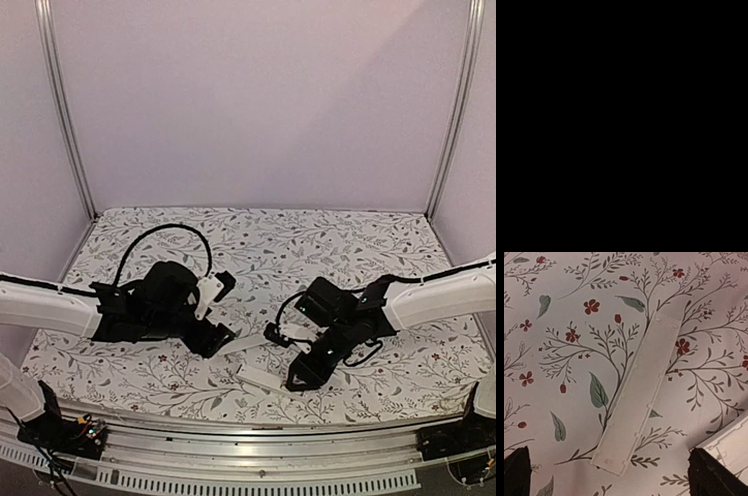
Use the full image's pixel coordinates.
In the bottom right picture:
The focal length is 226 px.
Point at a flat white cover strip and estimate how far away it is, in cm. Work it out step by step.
Pixel: (638, 391)
Opposite edges: (623, 387), (654, 400)
Size in pixels = sqrt((654 - 623)**2 + (400 - 387)**2) = 34 px
Actual size ~ 2.9 cm
Distance from the camera = focal length * actual size / size in pixels = 226 * 2.9 / 34 = 19.3 cm
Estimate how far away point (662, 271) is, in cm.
23.6
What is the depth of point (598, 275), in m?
0.235
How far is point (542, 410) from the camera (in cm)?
18.5
